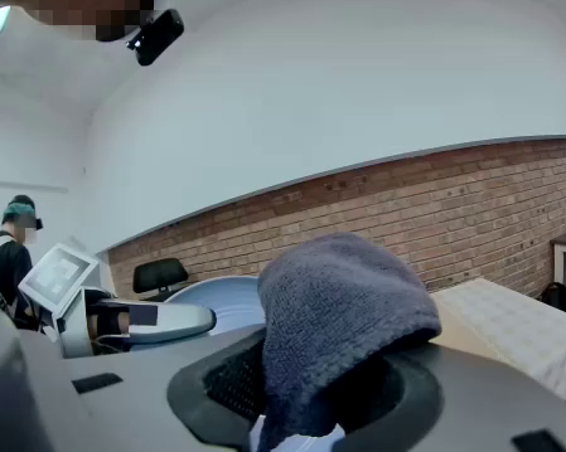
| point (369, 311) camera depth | 63 mm. |
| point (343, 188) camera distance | 1027 mm. |
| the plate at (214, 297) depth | 219 mm. |
